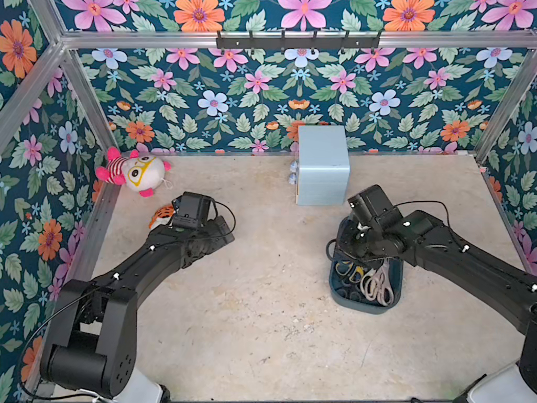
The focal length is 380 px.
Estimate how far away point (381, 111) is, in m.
1.154
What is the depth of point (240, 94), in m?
1.106
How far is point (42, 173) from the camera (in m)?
0.929
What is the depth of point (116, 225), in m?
1.064
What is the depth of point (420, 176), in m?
1.191
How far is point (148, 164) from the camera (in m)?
1.103
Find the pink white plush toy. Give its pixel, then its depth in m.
(143, 174), 1.089 m
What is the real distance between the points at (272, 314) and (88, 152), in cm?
72.0
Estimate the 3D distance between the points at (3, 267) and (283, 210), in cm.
66.8
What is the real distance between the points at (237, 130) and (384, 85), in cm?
45.6
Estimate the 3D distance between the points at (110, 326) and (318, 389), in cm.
51.6
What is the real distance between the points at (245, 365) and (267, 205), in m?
0.436
